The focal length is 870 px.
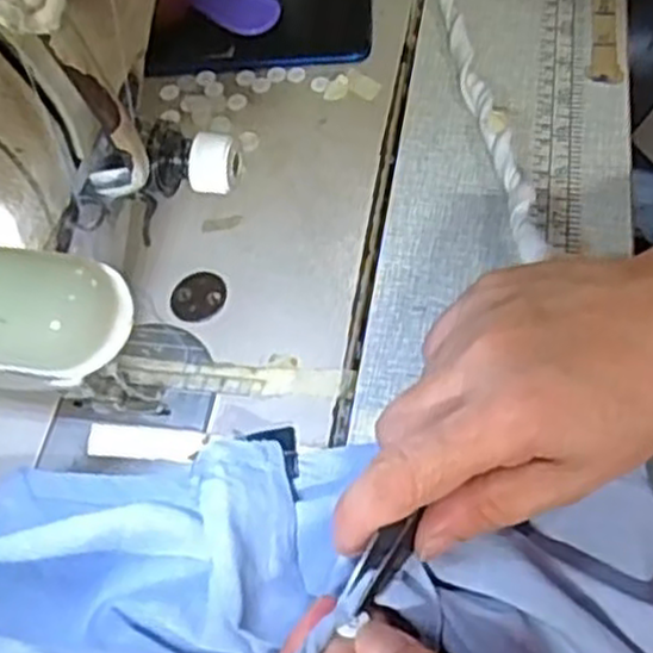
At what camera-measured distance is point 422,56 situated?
44.6 centimetres

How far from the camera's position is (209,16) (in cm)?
46.3

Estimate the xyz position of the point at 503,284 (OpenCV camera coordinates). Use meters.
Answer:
(0.060, -0.015, 0.287)

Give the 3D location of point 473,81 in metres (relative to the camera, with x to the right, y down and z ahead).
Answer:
(0.075, -0.125, 0.423)

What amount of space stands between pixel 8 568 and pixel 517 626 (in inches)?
6.63

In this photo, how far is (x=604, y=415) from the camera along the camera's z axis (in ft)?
0.848

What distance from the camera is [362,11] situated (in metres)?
0.483

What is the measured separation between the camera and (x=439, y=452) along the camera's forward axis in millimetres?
258

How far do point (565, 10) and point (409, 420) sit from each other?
283mm

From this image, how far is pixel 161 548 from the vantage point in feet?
1.095

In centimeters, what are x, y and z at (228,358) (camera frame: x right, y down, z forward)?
(-4.0, 1.0, 38.4)

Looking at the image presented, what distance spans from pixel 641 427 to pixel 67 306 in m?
0.175

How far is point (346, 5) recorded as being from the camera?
484mm

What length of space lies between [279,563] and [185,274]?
13.6 centimetres

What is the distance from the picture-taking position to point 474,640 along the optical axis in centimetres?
28.3

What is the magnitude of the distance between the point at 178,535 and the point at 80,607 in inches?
1.58

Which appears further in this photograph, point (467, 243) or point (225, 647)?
point (467, 243)

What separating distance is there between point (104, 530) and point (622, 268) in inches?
7.86

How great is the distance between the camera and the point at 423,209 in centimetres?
40.0
